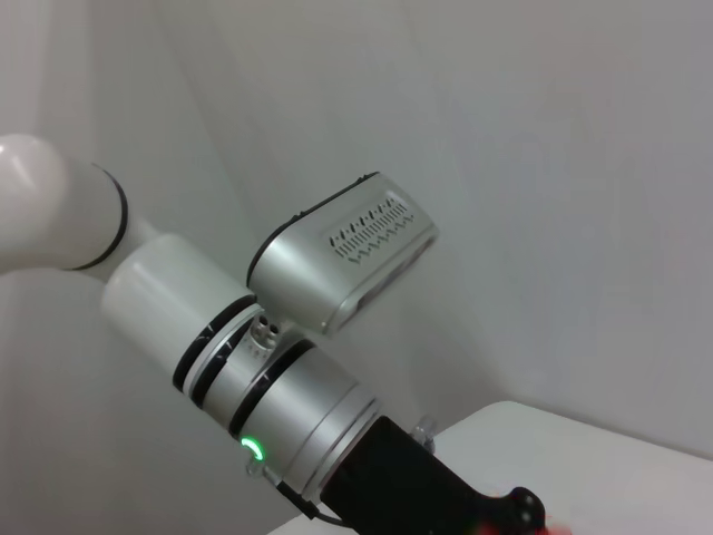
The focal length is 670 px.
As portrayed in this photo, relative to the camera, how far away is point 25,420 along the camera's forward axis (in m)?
1.30

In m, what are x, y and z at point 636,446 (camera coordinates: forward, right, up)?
(0.638, 0.255, -0.166)

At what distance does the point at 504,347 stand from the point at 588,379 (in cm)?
12.8

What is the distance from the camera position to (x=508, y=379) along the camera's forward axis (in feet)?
2.70

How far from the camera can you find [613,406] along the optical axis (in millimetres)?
675

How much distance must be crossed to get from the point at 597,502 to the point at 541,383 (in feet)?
0.65

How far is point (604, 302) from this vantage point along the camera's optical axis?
629 millimetres

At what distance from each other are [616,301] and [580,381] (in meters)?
0.12

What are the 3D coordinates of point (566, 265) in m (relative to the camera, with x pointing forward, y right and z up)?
(0.650, 0.194, 0.003)

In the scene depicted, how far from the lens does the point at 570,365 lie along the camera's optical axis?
706mm

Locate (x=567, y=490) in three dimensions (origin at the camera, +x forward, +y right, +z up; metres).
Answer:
(0.612, 0.183, -0.200)

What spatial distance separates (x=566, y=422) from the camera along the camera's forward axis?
0.73 meters

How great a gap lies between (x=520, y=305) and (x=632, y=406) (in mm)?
151

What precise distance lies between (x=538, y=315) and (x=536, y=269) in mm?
58

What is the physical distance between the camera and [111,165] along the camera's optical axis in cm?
142.9

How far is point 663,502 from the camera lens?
548mm

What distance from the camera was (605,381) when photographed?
0.67m

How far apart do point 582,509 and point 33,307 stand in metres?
1.05
